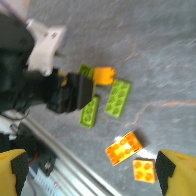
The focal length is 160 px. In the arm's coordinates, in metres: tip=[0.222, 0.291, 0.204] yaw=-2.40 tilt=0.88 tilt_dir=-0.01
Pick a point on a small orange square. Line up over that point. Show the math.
Small orange square: at (143, 169)
Spot straight below the gripper: (176, 130)
Error right in the image ~ -0.049 m
Error up in the image ~ -0.064 m
Image right, in the arm's axes = (cos(yaw), sin(yaw)) = (cos(-2.40), sin(-2.40)) = (-0.737, -0.675)
Image up, in the arm's axes = (-sin(yaw), cos(yaw)) = (0.675, -0.737)
Move = error right * image right + error up * image up = -0.049 * (-0.737, -0.675) + (-0.064) * (0.675, -0.737) = (-0.007, 0.080) m
Target = tip + move = (0.222, 0.291) + (-0.007, 0.080) = (0.215, 0.371) m
Length of the move = sqrt((-0.007)**2 + 0.080**2) = 0.080 m
Lined up already (within 0.02 m)? 0.080 >= 0.02, so no
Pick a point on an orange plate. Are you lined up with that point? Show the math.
Orange plate: at (124, 147)
Spot straight below the gripper: (176, 130)
Error right in the image ~ -0.076 m
Error up in the image ~ -0.033 m
Image right, in the arm's axes = (cos(yaw), sin(yaw)) = (cos(-2.40), sin(-2.40)) = (-0.737, -0.675)
Image up, in the arm's axes = (-sin(yaw), cos(yaw)) = (0.675, -0.737)
Move = error right * image right + error up * image up = -0.076 * (-0.737, -0.675) + (-0.033) * (0.675, -0.737) = (0.034, 0.076) m
Target = tip + move = (0.222, 0.291) + (0.034, 0.076) = (0.256, 0.367) m
Length of the move = sqrt(0.034**2 + 0.076**2) = 0.083 m
Lined up (within 0.02 m)? 0.083 >= 0.02, so no
